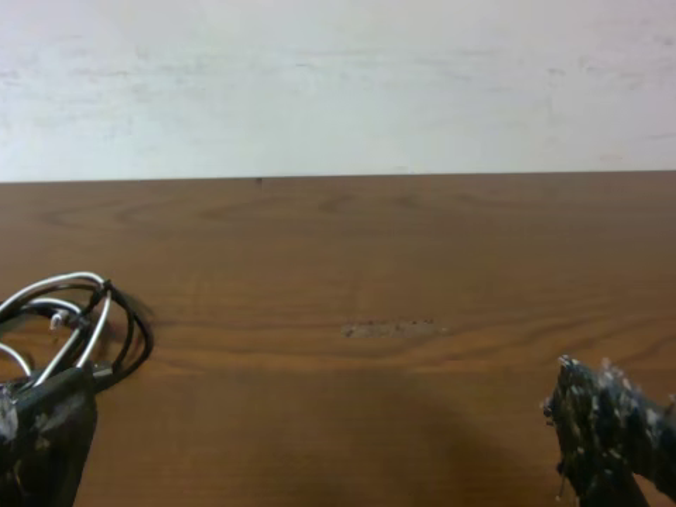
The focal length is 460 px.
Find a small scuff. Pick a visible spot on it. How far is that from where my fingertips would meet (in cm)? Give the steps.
Where the fingertips would meet: at (313, 419), depth ~ 9.5 cm
Small scuff: at (392, 328), depth ~ 36.0 cm
Forward = object depth - fingertip depth = 36.0 - 9.5 = 26.5 cm
Right of the fingertips ~ 6.2 cm
Down from the fingertips ~ 2.6 cm
Straight-line distance = sqrt(forward**2 + right**2 + down**2) = sqrt(26.5**2 + 6.2**2 + 2.6**2) = 27.3 cm
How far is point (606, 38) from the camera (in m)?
0.526
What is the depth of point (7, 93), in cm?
56.4
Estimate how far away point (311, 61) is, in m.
0.543
